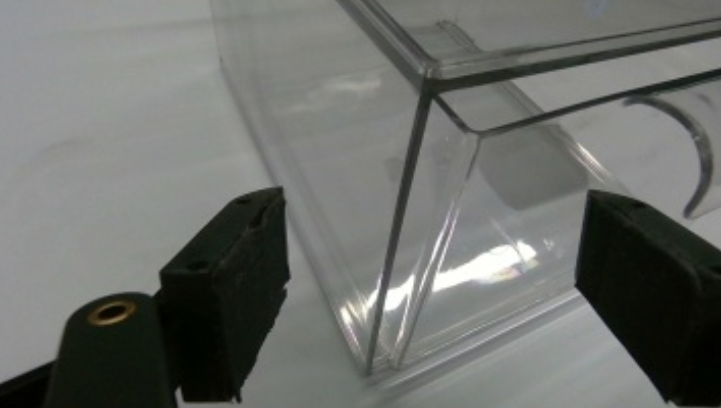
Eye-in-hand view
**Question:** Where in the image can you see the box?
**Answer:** x=365, y=131

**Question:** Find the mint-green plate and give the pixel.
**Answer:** No mint-green plate in view, so I can't say.

